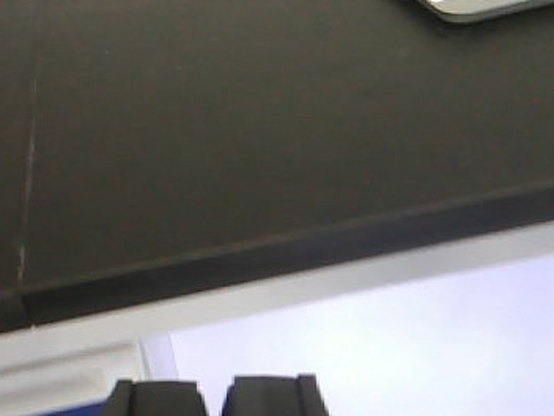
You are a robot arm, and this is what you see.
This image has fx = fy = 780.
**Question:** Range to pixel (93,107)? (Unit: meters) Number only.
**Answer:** 0.50

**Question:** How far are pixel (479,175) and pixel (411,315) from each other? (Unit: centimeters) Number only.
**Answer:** 56

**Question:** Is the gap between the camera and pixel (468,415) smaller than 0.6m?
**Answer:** no

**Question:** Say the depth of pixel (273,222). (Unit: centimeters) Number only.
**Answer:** 38

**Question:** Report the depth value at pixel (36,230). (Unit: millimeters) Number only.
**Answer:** 394

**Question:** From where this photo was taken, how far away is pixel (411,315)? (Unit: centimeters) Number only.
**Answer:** 94

